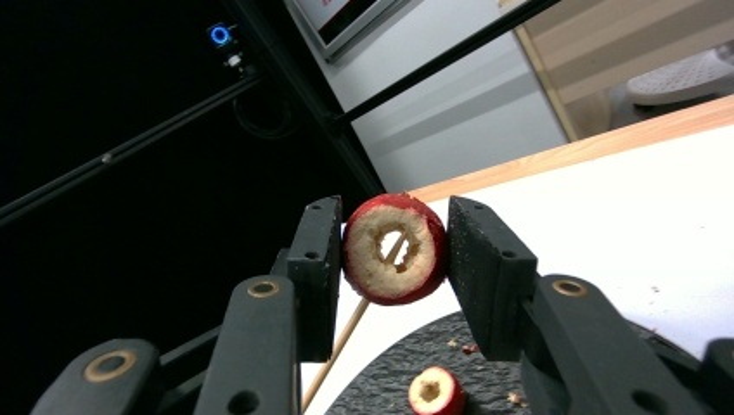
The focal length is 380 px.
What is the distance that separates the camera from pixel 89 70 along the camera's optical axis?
41.94 inches

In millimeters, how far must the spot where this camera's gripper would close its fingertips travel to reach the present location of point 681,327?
159

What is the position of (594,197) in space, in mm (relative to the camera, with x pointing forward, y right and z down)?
(292, 179, -7)

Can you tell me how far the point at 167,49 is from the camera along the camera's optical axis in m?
1.23

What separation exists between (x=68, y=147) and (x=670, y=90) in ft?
7.02

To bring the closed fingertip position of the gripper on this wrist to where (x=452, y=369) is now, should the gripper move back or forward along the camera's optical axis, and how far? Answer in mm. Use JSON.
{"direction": "forward", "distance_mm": 104}

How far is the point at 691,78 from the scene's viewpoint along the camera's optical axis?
1482mm

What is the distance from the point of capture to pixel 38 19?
39.39 inches

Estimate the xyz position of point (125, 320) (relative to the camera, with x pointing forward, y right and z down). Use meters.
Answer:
(1.045, -0.674, 0.319)

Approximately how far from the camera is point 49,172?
97.1 centimetres

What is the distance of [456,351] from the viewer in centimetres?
22.2

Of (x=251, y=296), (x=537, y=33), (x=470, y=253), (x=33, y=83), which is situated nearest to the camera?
(x=251, y=296)

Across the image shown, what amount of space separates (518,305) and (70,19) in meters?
1.41

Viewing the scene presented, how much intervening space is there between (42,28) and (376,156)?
4.104 feet

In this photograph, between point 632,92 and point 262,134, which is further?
point 632,92

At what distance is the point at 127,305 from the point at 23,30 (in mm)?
773

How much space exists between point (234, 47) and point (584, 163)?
4.434 ft

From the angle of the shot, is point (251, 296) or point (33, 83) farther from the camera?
point (33, 83)

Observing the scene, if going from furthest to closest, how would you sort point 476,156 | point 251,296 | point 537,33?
point 476,156 > point 537,33 > point 251,296

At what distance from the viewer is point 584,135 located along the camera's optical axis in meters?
1.42

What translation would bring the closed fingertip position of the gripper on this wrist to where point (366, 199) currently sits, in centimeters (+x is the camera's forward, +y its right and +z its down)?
(149.3, -0.9, -3.7)

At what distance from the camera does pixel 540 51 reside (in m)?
1.33

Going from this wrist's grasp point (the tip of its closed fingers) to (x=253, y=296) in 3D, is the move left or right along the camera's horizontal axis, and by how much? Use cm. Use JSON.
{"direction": "left", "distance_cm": 2.8}

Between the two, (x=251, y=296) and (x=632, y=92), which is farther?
(x=632, y=92)

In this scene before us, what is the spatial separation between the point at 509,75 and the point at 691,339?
138.6 centimetres

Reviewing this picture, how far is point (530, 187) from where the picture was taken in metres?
0.36

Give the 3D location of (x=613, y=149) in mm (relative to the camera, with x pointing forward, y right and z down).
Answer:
(352, 233, -54)
